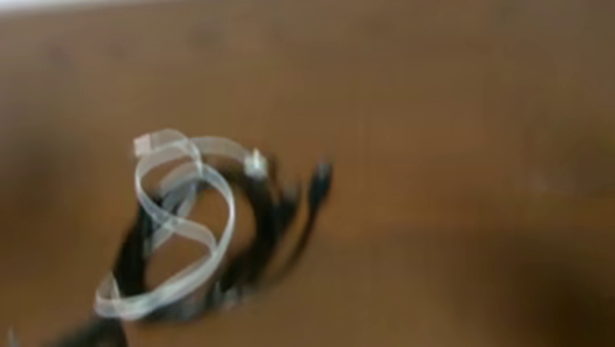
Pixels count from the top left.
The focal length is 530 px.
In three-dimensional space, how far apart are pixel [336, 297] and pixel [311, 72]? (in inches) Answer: Around 9.3 inches.
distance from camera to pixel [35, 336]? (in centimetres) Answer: Around 43.4 centimetres.
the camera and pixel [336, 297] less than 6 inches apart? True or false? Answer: False.
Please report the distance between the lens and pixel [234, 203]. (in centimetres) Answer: Around 45.2 centimetres.
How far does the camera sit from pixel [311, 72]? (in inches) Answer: Around 20.5 inches.
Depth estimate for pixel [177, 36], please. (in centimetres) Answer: Around 62.6 centimetres.
